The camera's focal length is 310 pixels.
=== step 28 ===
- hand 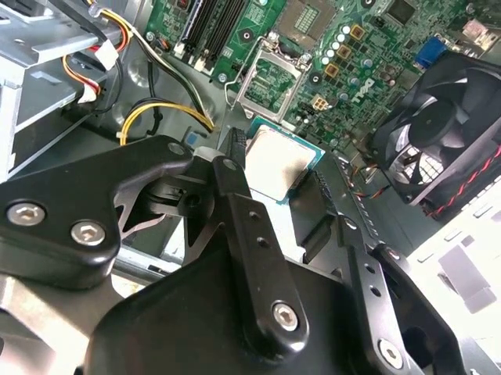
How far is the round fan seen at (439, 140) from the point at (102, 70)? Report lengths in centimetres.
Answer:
29.4 cm
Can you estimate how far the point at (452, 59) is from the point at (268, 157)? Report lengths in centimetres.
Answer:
17.3 cm
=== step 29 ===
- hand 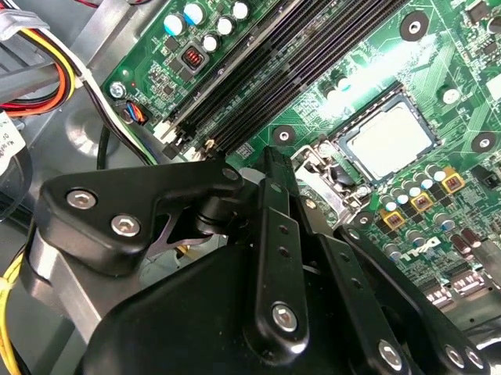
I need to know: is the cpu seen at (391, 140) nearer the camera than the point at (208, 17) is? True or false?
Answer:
false
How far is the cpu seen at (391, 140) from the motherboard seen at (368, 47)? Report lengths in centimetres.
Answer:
4.7 cm
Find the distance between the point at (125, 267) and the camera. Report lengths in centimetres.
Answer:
7.3 cm
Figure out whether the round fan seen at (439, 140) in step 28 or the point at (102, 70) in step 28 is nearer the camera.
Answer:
the round fan seen at (439, 140) in step 28
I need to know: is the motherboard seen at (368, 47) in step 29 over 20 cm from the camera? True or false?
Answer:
false
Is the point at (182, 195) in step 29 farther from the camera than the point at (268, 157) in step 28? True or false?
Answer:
false
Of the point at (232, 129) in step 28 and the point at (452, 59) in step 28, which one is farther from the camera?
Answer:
the point at (452, 59) in step 28
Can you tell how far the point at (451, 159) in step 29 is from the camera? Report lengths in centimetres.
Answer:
16.9 cm
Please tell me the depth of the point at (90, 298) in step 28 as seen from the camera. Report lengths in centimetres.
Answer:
6.3 cm
